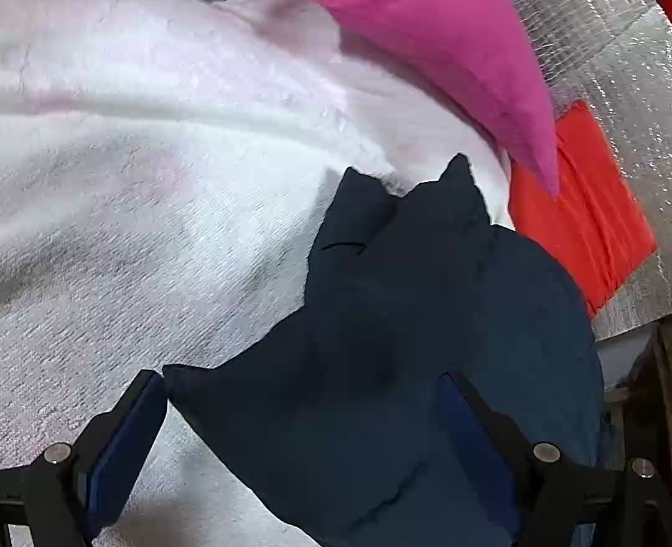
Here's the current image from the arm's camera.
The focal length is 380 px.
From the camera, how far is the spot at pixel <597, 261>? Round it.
67 cm.
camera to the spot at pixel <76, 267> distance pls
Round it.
That's 13 cm.
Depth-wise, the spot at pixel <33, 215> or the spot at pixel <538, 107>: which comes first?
The spot at pixel <33, 215>, I think.
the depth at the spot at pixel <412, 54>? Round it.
31 cm or so.
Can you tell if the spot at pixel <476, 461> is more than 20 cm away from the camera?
no
